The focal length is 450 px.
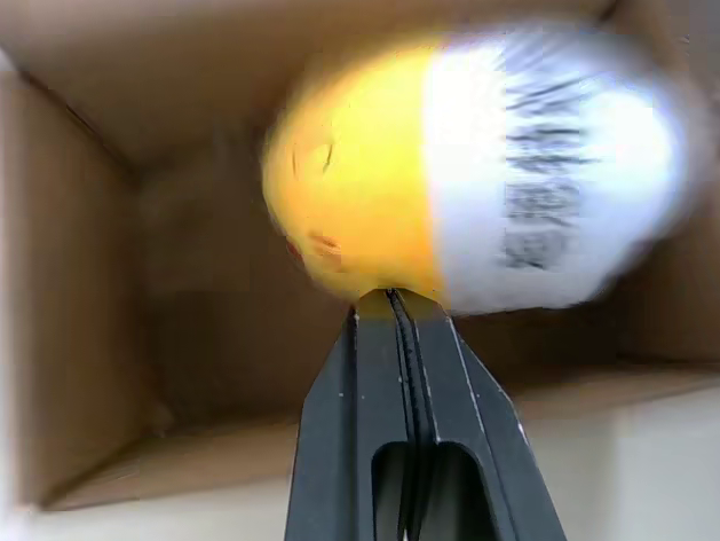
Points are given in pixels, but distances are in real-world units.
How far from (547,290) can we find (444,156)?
36mm

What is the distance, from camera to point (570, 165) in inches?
3.07

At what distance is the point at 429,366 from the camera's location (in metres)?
0.065

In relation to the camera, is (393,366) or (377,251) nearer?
(393,366)

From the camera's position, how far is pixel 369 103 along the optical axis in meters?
0.087

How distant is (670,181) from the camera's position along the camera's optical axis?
0.276 ft

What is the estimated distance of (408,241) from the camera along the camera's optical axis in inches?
3.39

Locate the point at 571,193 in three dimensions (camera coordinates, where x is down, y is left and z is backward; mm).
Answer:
(-14, -37, -79)

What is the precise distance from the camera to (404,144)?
0.082 metres

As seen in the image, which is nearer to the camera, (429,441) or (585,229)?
(429,441)

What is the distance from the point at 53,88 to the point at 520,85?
0.409 feet

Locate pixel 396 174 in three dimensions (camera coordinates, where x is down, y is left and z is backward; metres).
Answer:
(-0.018, -0.007, -0.083)

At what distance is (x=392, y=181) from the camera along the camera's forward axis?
0.084 meters

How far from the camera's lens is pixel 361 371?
0.064 metres

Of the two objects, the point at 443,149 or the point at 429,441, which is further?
the point at 443,149

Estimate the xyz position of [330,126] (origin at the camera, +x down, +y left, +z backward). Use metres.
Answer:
(-0.029, 0.006, -0.092)

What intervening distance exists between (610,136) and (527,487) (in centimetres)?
6.1

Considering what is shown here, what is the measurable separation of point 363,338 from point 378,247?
0.026m

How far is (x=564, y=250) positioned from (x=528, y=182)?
0.016m

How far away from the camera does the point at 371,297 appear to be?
8.2 cm
